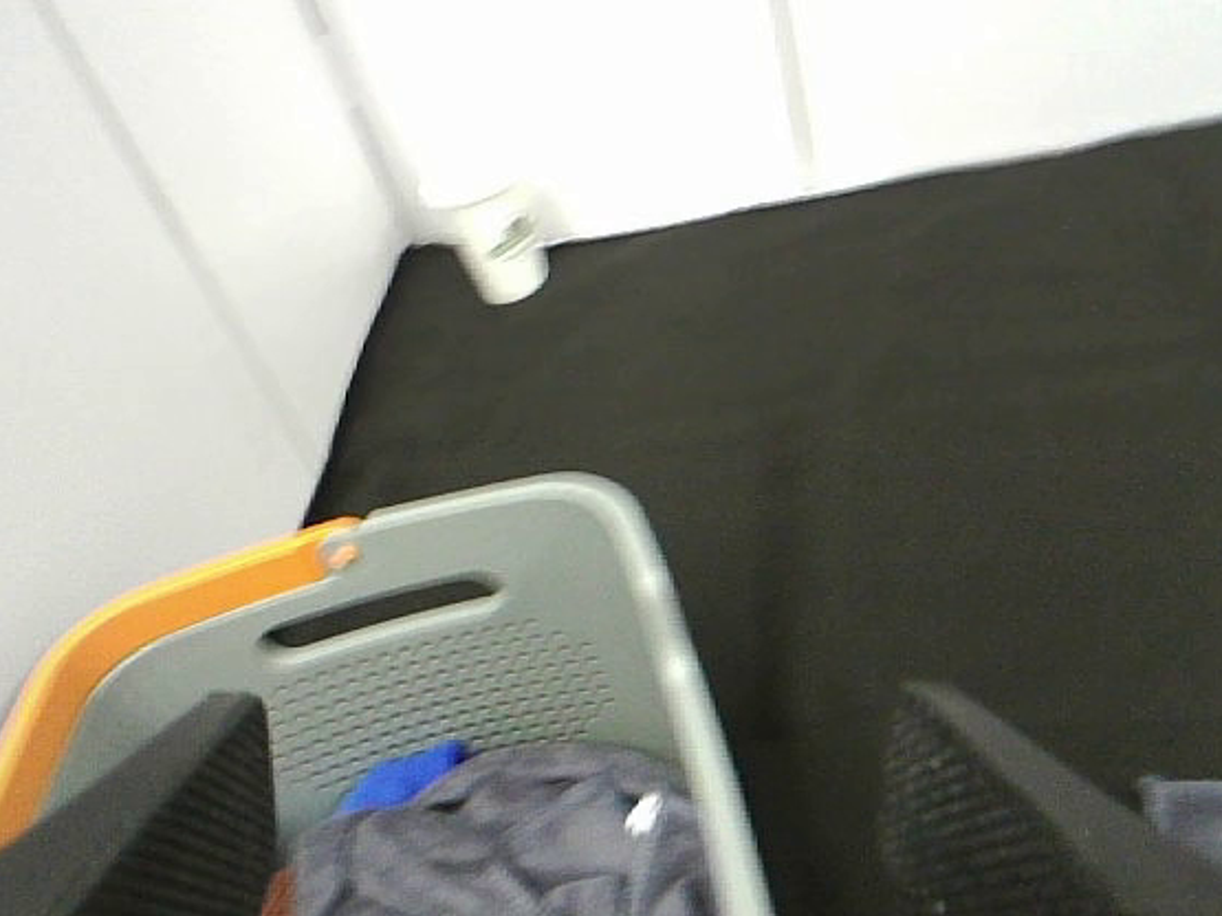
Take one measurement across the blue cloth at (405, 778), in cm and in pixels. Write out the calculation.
Actual size ≈ 6.5 cm
Edges: (344, 798), (466, 759)
Apparent size = √((466 − 344)² + (798 − 759)²) = 128 px
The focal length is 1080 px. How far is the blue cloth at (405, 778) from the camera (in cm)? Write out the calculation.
Distance from the camera = focal length × actual size / apparent size = 1080 × 6.5 / 128 = 54.8 cm
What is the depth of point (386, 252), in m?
1.049
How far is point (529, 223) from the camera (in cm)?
100.2
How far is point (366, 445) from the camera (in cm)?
87.2
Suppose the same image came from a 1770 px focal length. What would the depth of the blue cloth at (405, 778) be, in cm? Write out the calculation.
Distance from the camera = focal length × actual size / apparent size = 1770 × 6.5 / 128 = 89.9 cm
